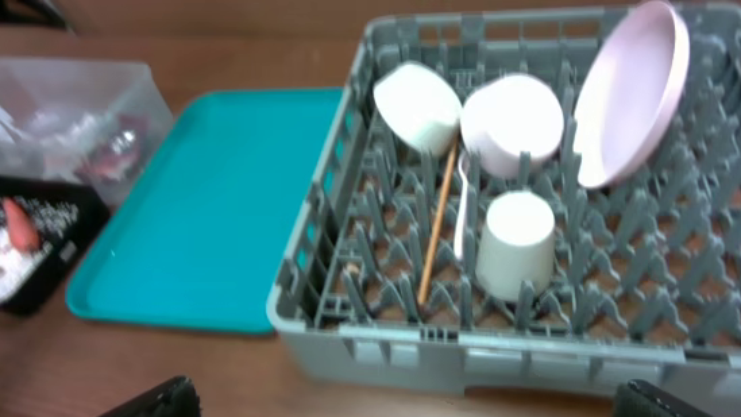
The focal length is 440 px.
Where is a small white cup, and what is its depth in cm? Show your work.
Position in the image: (417, 101)
Edges: (387, 74), (453, 140)
Size in the image = √((453 − 387)² + (140 − 74)²) = 93 px
Real size ≈ 10.9 cm
Depth = focal length × real size / size in the image = 440 × 10.9 / 93 = 51.6 cm
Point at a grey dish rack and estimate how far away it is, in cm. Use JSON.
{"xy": [690, 302], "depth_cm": 41.5}
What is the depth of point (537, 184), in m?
0.508
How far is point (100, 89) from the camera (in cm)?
71.1
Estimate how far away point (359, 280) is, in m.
0.481
